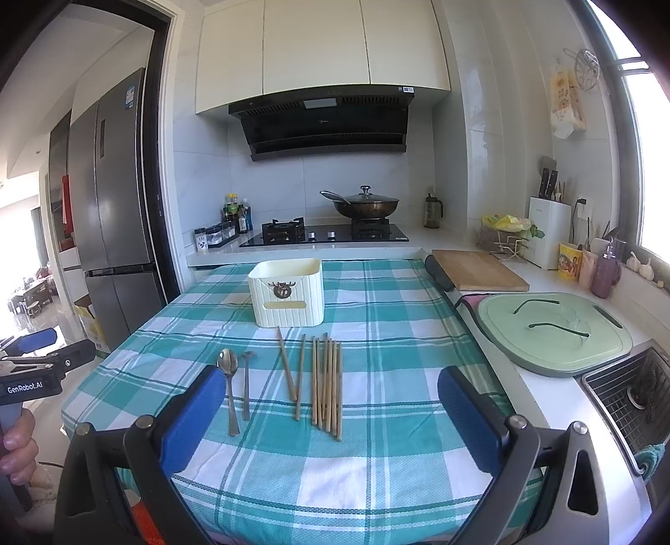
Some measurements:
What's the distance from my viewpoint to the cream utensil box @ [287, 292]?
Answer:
Roughly 21 inches.
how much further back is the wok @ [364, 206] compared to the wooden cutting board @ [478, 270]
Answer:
Roughly 17 inches.
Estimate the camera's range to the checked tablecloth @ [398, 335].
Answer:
Roughly 21 inches.
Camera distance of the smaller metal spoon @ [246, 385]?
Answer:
Roughly 16 inches.
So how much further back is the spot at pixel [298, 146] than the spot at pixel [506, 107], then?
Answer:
Roughly 22 inches.
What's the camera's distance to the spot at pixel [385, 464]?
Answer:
Roughly 10 inches.
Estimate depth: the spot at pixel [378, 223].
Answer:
Roughly 46 inches.
